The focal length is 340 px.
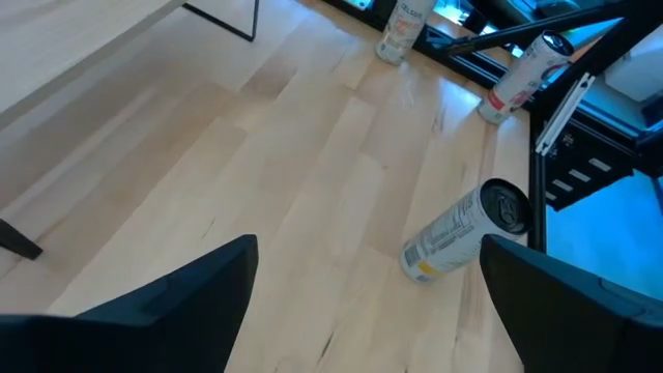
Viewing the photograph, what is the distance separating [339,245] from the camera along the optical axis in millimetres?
395

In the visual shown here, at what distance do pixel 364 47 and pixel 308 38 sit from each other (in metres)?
0.105

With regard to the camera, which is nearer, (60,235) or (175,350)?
(175,350)

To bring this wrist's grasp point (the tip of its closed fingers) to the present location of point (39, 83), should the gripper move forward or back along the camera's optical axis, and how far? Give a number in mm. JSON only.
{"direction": "forward", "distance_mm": 116}

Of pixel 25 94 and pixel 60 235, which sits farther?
pixel 60 235

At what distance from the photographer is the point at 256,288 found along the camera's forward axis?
0.343 meters

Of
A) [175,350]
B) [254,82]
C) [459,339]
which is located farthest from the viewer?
[254,82]

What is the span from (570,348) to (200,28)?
575mm

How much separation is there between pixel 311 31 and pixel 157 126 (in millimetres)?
320

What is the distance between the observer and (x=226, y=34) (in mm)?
514

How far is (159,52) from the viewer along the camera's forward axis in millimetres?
457

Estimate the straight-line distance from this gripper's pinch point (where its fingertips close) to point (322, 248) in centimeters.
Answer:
28.3

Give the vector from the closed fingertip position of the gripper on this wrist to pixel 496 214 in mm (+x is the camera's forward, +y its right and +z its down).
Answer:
(173, 127, 2)

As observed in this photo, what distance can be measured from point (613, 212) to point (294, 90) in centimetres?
224.3

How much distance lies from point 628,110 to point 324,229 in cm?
337.9

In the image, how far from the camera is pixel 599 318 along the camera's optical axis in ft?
0.205

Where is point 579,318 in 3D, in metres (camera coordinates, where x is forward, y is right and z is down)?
(0.067, 0.050, 0.026)

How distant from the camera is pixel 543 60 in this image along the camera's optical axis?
1.623 feet

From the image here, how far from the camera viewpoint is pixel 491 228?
0.280 m

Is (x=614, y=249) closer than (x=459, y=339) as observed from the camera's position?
No

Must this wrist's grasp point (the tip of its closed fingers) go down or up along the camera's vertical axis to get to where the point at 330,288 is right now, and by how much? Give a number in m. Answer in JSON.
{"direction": "down", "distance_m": 0.089}

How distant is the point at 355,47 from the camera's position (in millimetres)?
598

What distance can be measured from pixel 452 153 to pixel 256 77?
32.4 centimetres

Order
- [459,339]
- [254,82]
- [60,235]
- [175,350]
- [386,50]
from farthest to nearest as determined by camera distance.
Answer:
1. [386,50]
2. [254,82]
3. [459,339]
4. [60,235]
5. [175,350]

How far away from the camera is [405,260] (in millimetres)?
396

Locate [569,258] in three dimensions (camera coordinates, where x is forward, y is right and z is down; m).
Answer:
(1.647, 1.165, 0.340)

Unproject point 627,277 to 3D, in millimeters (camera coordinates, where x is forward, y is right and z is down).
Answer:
(1707, 1507, 448)
